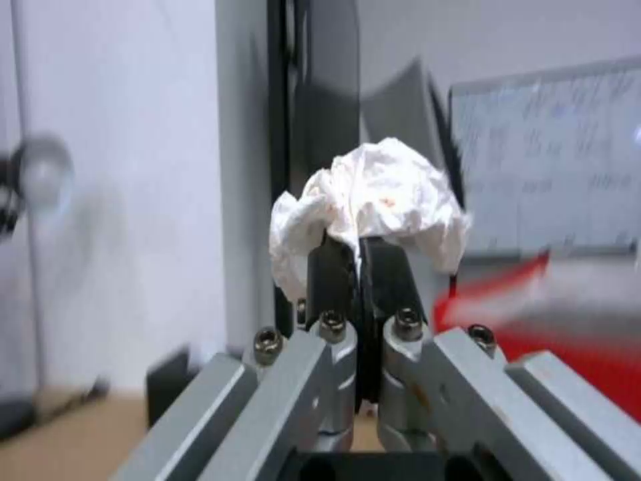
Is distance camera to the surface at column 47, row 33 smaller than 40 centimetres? No
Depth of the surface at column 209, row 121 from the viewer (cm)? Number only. 71
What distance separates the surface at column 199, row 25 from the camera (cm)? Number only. 70
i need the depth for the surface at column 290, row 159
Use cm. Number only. 74
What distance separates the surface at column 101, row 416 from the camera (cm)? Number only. 62
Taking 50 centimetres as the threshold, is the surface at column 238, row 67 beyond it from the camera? Yes
